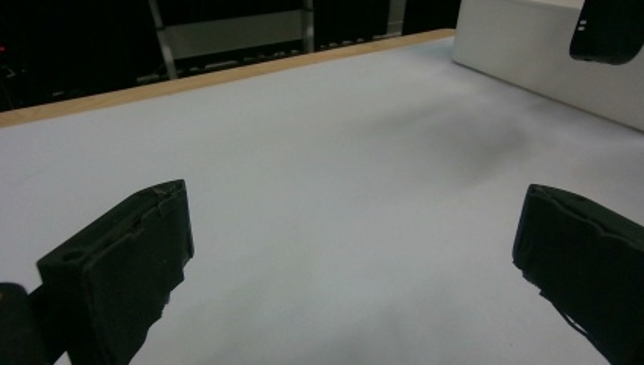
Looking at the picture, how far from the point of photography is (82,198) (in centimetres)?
24.0

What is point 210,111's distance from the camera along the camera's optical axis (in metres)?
0.348

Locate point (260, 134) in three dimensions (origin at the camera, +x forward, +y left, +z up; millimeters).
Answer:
(313, 58, 46)

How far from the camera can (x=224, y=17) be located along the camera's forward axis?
158.3 centimetres

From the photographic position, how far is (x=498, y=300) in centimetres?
18.1

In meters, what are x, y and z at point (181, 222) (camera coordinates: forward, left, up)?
(0.084, 0.036, -0.010)

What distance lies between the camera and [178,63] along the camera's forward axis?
5.275ft

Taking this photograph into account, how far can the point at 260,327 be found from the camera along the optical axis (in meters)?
0.167

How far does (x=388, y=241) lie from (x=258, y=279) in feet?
0.276

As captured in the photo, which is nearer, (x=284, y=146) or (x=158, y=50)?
(x=284, y=146)

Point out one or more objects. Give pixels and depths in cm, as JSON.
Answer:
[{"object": "case", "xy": [612, 29], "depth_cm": 21.9}]

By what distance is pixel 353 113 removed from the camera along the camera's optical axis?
1.149ft

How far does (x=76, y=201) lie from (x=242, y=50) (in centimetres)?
165.3

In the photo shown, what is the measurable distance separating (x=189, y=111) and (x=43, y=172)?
5.37 inches

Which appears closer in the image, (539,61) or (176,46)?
(539,61)

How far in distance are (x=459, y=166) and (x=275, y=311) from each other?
0.193m

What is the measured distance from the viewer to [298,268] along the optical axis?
0.196 metres

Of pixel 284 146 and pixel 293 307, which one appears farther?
pixel 284 146
